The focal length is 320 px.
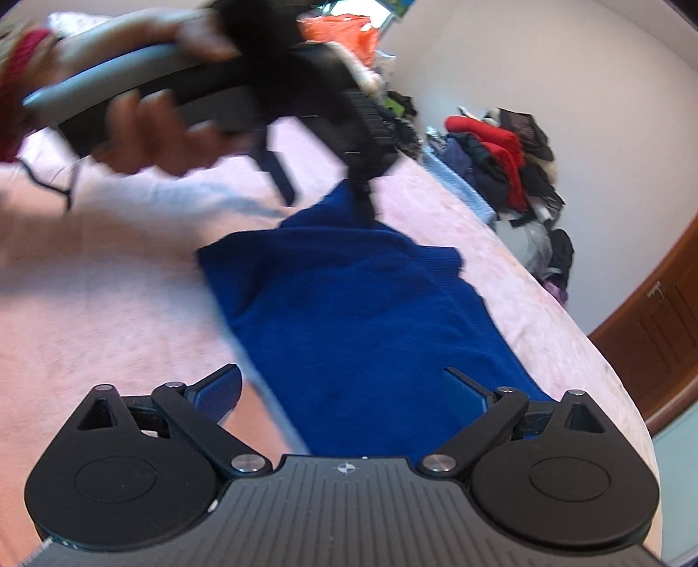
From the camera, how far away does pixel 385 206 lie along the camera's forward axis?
44.3cm

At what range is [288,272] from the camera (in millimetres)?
222

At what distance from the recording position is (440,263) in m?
0.34

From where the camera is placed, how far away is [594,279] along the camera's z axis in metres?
1.83

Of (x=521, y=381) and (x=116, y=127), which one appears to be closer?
(x=116, y=127)

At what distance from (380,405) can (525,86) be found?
9.101 feet

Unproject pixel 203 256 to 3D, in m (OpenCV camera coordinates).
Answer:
(-0.093, -0.023, 0.201)

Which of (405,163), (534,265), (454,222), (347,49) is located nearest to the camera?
(454,222)

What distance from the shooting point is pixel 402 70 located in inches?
98.86

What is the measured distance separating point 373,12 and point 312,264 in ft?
9.15

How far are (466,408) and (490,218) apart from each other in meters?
0.97

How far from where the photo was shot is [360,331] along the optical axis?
0.716ft

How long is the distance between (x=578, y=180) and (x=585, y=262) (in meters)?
0.59

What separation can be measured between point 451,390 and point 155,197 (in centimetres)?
24.2

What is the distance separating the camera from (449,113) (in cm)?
237.6

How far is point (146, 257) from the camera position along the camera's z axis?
0.18 meters

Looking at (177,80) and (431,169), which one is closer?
(177,80)

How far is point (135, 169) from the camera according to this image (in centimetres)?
15.4

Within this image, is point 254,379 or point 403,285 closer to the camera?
point 254,379

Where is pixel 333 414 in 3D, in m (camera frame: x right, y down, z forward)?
(-0.006, 0.065, 0.165)

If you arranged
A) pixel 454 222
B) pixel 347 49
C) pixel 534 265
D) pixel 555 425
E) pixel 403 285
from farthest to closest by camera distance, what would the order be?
1. pixel 534 265
2. pixel 347 49
3. pixel 454 222
4. pixel 403 285
5. pixel 555 425

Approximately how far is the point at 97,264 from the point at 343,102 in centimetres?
16.9

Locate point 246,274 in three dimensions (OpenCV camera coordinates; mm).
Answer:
(-63, -11, 204)
